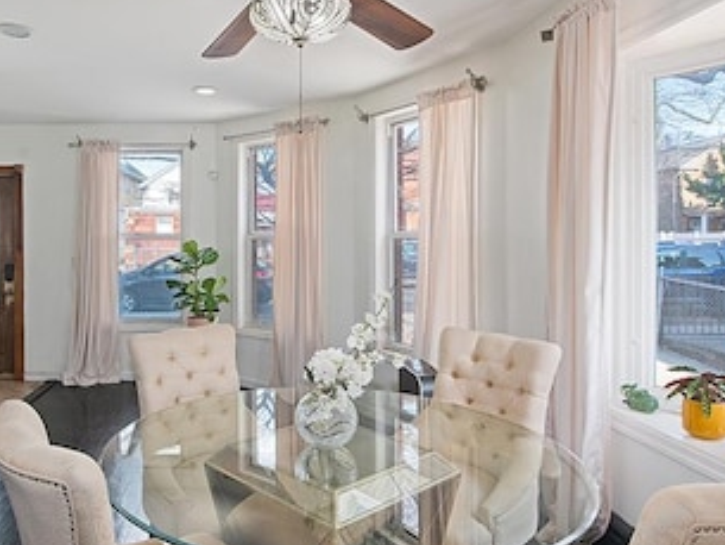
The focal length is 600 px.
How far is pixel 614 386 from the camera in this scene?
2.82 m

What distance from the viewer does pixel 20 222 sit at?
538cm

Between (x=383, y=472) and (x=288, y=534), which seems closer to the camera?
(x=288, y=534)

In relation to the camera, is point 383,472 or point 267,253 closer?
point 383,472

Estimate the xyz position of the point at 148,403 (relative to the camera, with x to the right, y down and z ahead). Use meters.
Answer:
(-0.93, 0.57, 2.44)

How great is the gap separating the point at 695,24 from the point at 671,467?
163 cm

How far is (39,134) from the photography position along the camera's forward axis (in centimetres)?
534

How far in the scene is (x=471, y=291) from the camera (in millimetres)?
3735

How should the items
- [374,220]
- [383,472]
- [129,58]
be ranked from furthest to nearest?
[374,220] > [129,58] > [383,472]

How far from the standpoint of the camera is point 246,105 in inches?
197

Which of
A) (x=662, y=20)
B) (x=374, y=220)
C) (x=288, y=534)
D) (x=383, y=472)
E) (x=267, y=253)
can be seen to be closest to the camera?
(x=288, y=534)

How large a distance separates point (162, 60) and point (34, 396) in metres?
3.15

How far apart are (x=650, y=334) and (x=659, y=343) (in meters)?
0.05

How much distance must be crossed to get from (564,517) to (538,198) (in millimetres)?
1978

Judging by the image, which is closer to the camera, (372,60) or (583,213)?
(583,213)

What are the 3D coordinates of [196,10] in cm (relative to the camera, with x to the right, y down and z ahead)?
(-84, -127, 287)

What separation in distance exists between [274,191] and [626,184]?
3.17m

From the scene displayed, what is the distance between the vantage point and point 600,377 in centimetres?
269

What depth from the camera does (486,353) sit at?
263 cm

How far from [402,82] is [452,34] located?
94cm

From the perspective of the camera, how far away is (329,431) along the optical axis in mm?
2089

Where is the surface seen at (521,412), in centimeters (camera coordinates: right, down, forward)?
(58, 54, 242)

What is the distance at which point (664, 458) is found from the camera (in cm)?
250
